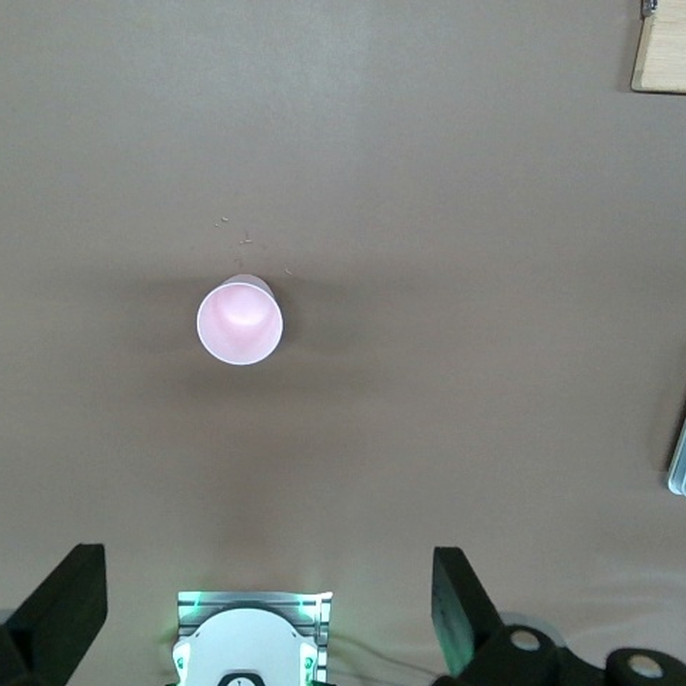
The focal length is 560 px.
the cup @ (239,320) est. width ... 8.0 cm
lens-to-cup @ (239,320) distance ... 54.9 cm
